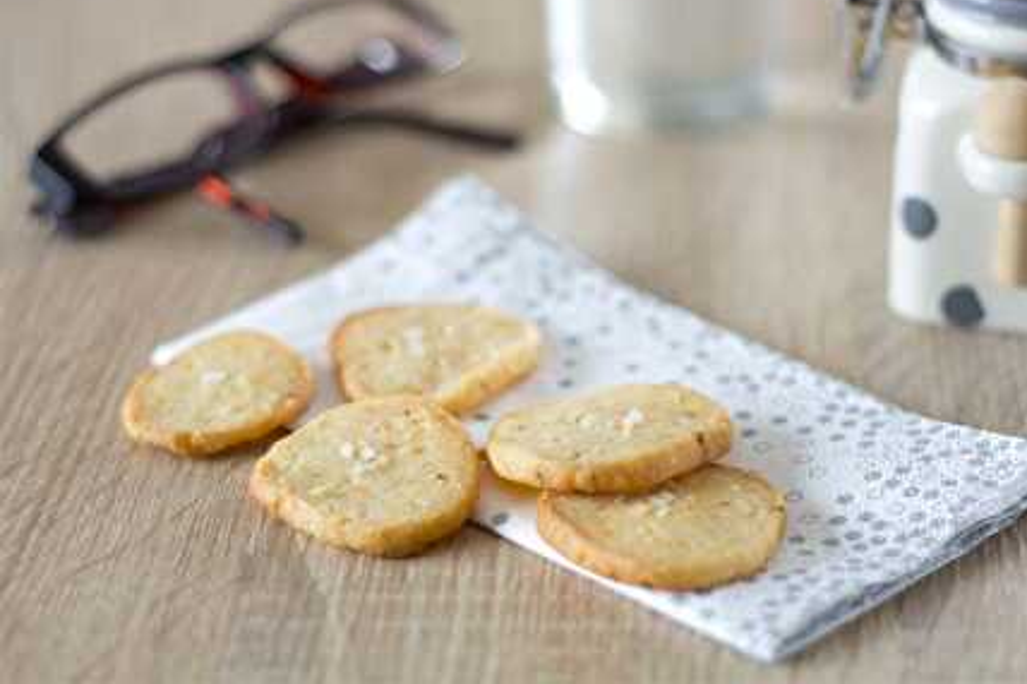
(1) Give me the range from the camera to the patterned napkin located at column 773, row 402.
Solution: 26.1 inches.
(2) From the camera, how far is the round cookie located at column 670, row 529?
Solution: 23.8 inches.
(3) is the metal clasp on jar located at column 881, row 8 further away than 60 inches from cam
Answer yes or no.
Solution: No.
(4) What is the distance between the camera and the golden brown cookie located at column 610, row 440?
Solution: 24.6 inches.
